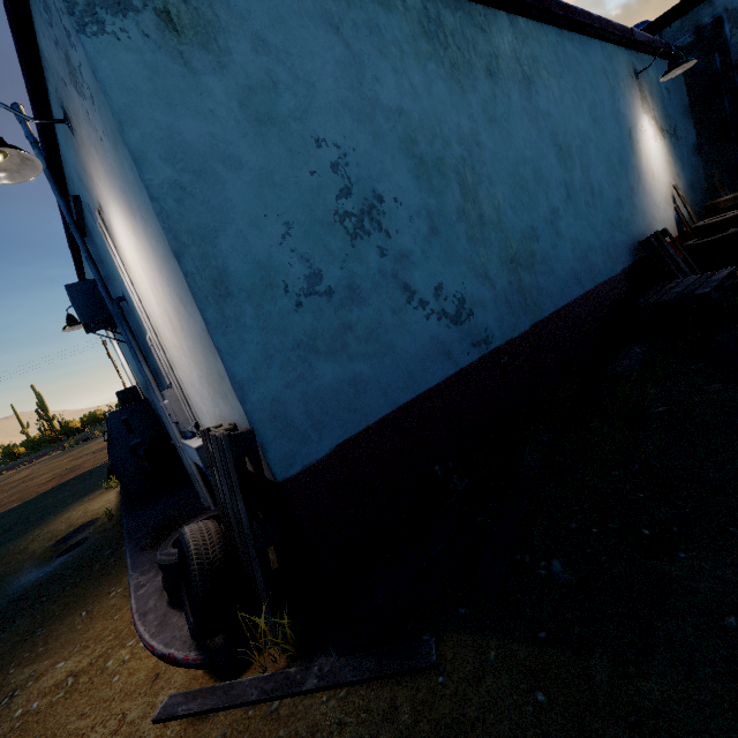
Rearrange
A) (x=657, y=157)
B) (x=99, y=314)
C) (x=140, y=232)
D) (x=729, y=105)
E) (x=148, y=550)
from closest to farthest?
(x=140, y=232), (x=148, y=550), (x=99, y=314), (x=657, y=157), (x=729, y=105)

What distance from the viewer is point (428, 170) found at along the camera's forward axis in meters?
3.07

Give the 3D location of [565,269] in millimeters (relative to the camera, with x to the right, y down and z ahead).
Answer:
(2256, -1145, 4234)

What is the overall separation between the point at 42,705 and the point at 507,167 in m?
5.69

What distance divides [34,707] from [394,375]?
325 cm

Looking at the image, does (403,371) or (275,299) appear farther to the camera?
(403,371)

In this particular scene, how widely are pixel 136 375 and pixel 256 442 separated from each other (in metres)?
5.85

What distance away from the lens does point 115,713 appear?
211 centimetres

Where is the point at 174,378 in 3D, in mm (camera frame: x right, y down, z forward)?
(-1683, 85, 3195)

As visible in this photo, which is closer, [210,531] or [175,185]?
[175,185]

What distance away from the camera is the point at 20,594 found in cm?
443

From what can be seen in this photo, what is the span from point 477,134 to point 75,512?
9.42 meters

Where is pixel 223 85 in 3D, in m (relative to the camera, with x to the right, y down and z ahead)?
(-0.84, -1.64, 2.14)

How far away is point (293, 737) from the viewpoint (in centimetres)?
161

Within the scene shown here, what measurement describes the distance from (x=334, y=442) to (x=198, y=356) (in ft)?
3.41

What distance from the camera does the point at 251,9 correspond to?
2281 millimetres

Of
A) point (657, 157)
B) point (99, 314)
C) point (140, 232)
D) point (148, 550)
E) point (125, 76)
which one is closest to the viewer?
point (125, 76)

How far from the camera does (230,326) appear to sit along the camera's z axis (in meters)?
2.04

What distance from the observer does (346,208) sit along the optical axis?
2.56 metres

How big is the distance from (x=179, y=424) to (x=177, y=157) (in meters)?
2.46

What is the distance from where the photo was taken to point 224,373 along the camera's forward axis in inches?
81.5

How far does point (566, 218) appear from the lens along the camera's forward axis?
4.35 metres
